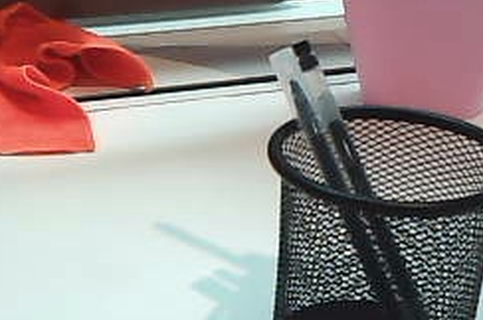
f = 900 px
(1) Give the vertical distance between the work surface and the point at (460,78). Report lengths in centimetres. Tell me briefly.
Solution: Its height is 2.9 centimeters.
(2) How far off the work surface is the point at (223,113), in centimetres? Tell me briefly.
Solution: It's 0.0 centimeters up.
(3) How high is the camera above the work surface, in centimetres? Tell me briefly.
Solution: The camera is at 23.4 centimeters.
